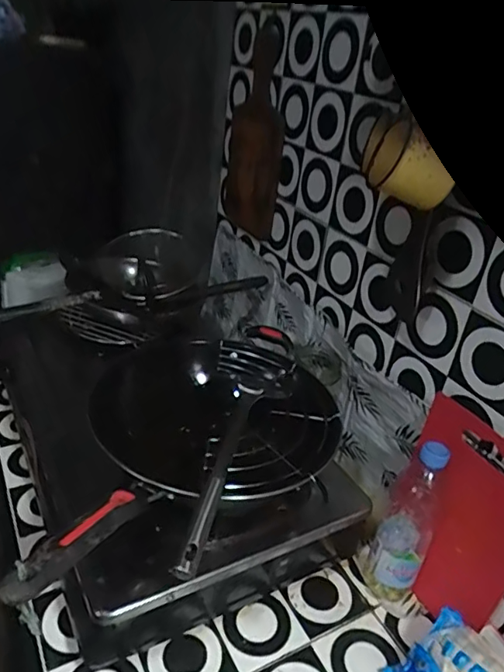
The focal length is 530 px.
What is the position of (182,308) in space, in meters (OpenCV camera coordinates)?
(-0.134, -0.053, 1.035)

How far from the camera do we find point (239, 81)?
1135 millimetres

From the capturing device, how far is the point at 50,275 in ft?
5.499

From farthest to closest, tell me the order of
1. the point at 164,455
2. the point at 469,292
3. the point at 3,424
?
1. the point at 3,424
2. the point at 164,455
3. the point at 469,292

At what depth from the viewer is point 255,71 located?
1050 millimetres

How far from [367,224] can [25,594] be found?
2.154ft

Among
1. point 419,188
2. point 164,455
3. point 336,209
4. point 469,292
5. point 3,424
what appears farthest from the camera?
point 3,424

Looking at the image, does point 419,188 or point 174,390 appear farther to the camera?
point 174,390

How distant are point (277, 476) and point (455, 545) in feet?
0.920

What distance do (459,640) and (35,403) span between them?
0.803 meters

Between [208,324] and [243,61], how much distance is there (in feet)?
2.005

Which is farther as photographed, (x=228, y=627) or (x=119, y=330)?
(x=119, y=330)

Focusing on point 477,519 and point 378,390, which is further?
point 378,390

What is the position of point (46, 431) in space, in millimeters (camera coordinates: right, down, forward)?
(-384, 179, 1002)

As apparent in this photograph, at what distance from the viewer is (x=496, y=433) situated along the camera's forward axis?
2.152 ft

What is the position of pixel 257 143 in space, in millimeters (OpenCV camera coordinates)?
(10, -387, 1079)

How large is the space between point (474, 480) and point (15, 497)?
66.4 cm

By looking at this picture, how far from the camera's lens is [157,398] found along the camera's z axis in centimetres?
76.4

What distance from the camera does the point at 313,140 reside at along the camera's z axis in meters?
0.925

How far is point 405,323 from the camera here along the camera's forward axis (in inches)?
30.17

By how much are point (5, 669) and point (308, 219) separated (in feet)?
4.723

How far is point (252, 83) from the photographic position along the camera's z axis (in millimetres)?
1079

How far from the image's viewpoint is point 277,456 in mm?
616
